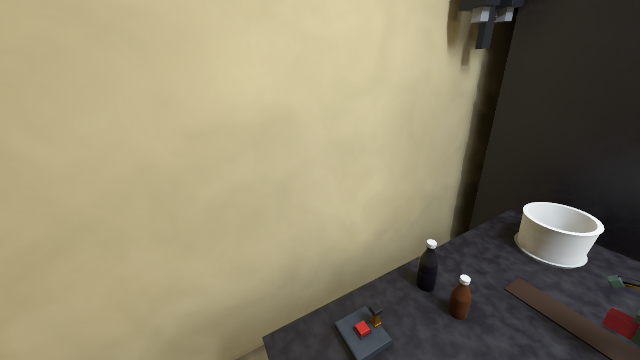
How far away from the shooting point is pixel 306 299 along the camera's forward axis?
62.85 inches

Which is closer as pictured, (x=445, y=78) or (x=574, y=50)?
(x=574, y=50)

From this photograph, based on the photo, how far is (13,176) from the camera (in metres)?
0.771

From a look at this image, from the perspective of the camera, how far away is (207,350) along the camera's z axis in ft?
4.489

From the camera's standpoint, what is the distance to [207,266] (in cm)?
118.8

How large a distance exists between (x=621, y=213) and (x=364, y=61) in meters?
1.386

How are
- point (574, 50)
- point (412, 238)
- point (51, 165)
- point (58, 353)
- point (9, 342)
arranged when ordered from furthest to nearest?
1. point (412, 238)
2. point (574, 50)
3. point (58, 353)
4. point (9, 342)
5. point (51, 165)

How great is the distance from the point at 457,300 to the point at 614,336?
46.4cm

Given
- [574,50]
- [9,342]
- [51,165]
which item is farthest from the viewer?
[574,50]

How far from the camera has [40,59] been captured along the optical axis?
712mm

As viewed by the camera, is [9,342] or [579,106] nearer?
[9,342]

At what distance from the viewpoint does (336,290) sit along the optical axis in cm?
170.6

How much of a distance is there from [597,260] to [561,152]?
21.21 inches

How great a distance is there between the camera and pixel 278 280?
4.687 ft

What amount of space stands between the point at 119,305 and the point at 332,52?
1.454 metres

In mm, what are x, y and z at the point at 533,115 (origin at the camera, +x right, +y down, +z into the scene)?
(1160, -350, 1328)

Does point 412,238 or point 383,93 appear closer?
point 383,93

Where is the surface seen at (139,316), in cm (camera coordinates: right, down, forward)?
(-82.6, 62.5, 111.9)

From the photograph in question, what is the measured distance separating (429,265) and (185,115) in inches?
42.22

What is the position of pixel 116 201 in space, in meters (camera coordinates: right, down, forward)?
(-0.767, 0.081, 0.922)

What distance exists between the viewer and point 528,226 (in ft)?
3.468

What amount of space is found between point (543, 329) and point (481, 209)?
3.469ft

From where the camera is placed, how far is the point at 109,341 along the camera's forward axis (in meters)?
1.096
